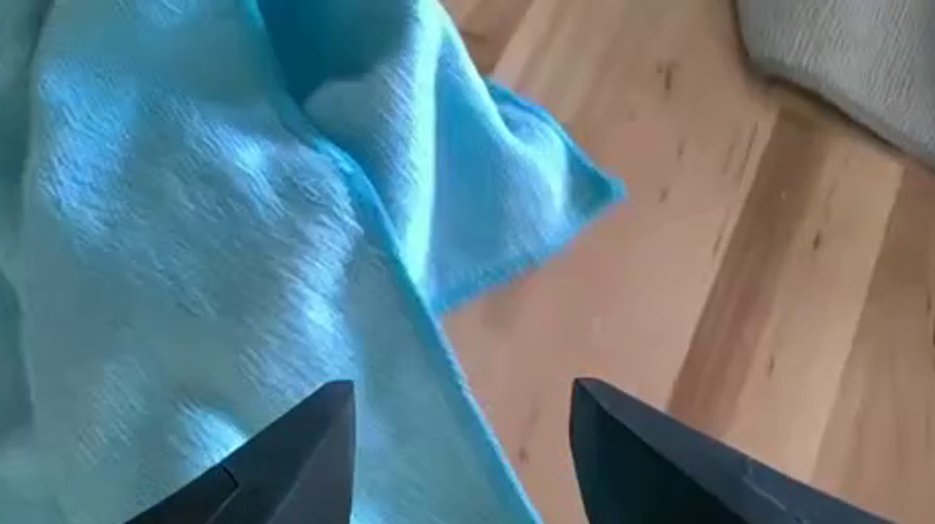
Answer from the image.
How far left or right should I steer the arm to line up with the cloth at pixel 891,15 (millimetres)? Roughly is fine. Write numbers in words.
right one hundred forty-six millimetres

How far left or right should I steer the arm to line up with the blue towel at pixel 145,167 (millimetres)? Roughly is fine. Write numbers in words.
left sixty-nine millimetres

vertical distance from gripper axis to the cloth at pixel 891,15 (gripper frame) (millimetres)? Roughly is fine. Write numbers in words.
up sixty-six millimetres

